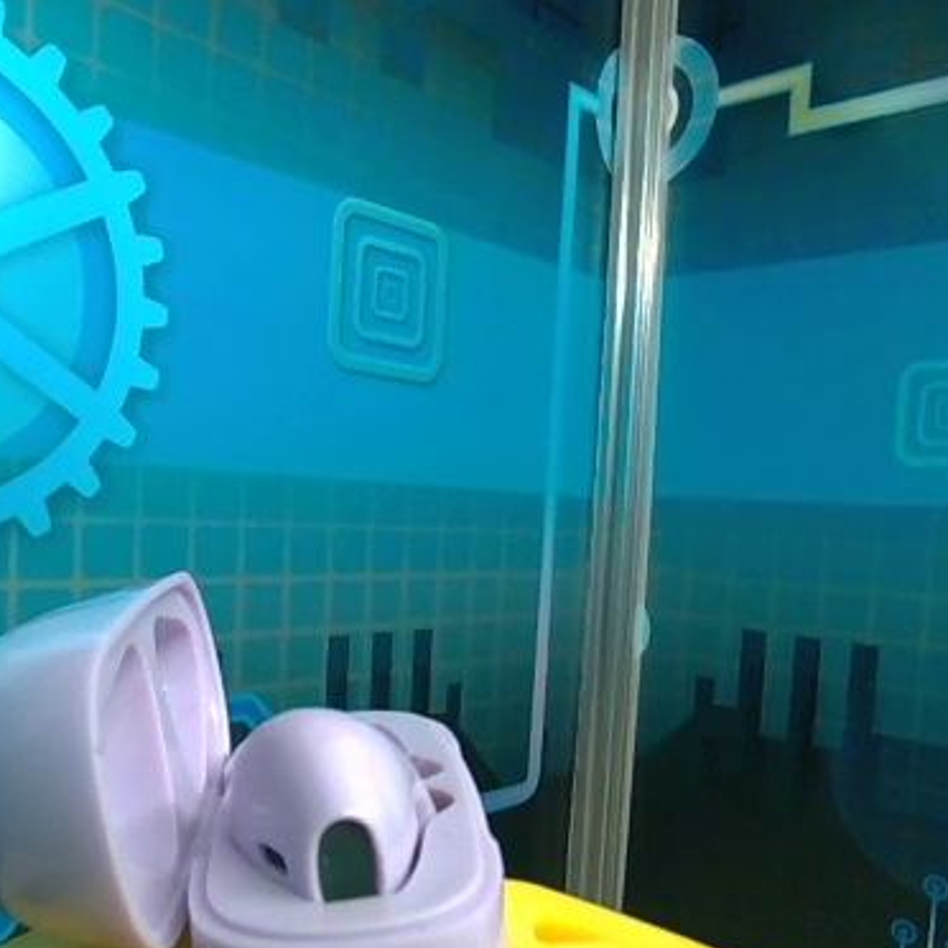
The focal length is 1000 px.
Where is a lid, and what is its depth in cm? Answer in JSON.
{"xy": [85, 727], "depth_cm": 6.3}
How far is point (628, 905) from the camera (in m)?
0.894
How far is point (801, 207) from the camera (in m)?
0.776
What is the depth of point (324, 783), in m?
0.062
